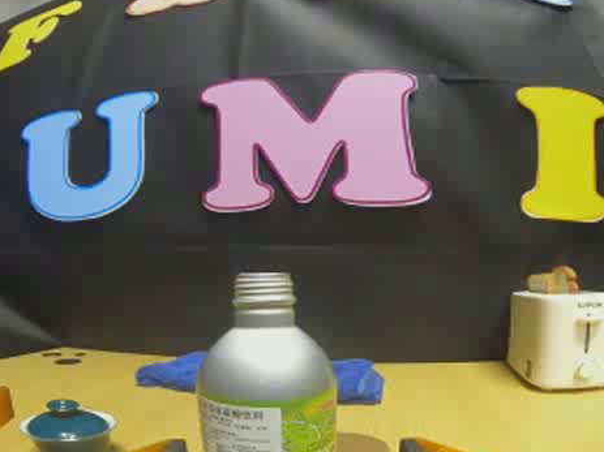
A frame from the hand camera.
Let me know the depth of the spot at (309, 54).
[A] 424 mm
[B] 293 mm
[C] 886 mm
[D] 613 mm
D
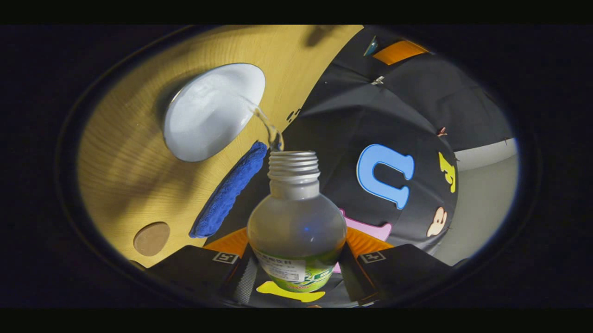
Let me know the depth of the spot at (350, 231).
[A] 52 mm
[B] 24 mm
[C] 112 mm
[D] 241 mm
C
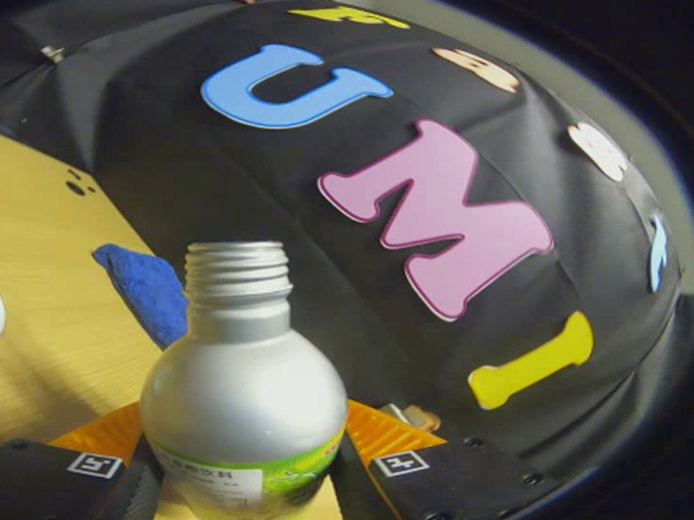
Let me know the depth of the spot at (370, 120).
[A] 666 mm
[B] 1559 mm
[C] 1019 mm
[D] 435 mm
D
